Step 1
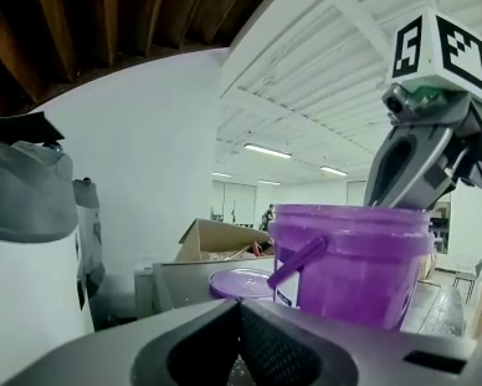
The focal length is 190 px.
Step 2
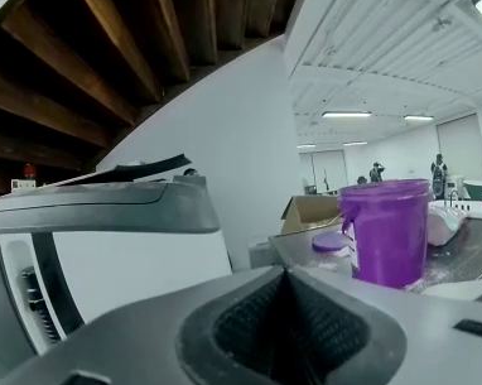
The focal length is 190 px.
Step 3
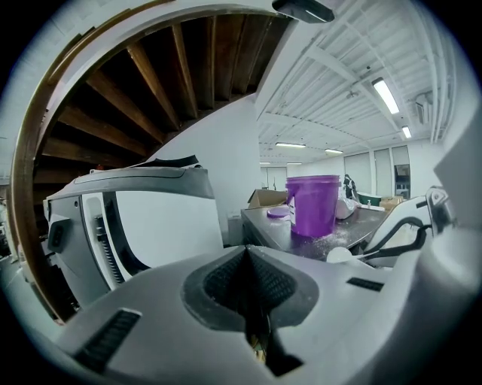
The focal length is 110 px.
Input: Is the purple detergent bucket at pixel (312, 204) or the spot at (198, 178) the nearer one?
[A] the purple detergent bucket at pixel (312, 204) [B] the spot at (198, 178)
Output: [A] the purple detergent bucket at pixel (312, 204)
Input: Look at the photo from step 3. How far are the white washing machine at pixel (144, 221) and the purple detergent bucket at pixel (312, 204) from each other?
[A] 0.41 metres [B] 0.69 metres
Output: [A] 0.41 metres
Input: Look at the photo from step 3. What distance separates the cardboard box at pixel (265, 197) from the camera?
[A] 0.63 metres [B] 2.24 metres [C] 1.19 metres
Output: [C] 1.19 metres
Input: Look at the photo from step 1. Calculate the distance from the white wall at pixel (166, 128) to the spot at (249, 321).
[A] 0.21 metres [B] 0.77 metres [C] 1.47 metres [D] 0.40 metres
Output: [C] 1.47 metres
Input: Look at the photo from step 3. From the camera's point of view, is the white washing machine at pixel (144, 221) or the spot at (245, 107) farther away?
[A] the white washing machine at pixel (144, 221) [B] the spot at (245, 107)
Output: [B] the spot at (245, 107)
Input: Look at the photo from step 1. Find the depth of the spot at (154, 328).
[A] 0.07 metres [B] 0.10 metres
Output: [A] 0.07 metres
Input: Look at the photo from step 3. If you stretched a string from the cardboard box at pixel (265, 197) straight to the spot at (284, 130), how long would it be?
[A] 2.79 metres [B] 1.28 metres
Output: [A] 2.79 metres
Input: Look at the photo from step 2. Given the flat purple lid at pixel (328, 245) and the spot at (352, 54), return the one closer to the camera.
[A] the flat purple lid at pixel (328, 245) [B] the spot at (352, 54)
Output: [A] the flat purple lid at pixel (328, 245)
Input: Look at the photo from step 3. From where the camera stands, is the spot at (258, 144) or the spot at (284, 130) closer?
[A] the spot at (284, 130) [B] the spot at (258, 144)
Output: [B] the spot at (258, 144)
